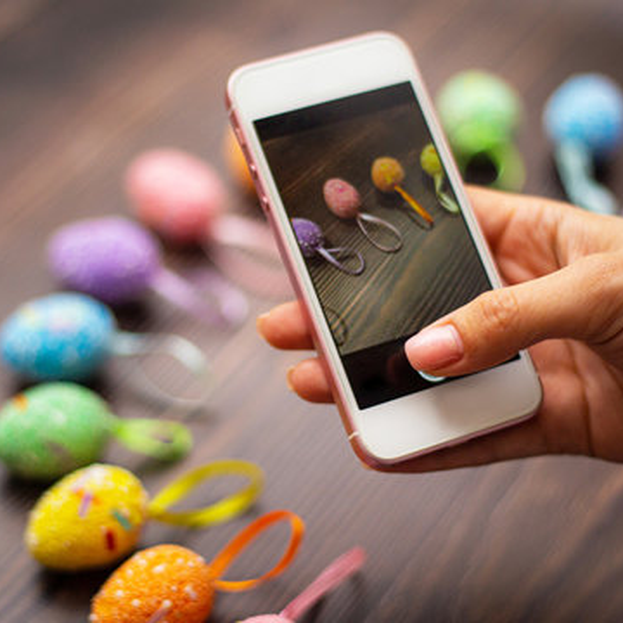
[INFO] the glittery easter egg near <87, 520> distance from lens: 36.2 centimetres
[INFO] estimated depth of the green easter egg near <51, 430>: 38.3 centimetres
[INFO] depth to the blue easter egg near <57, 338>: 40.5 centimetres
[INFO] estimated depth of the egg ribbon loop near <215, 507>: 38.9 centimetres
[INFO] viewer distance to the smartphone near <372, 237>: 37.2 centimetres
[INFO] shallower of the point at <49, 144> and the point at <333, 436>: The point at <333, 436>
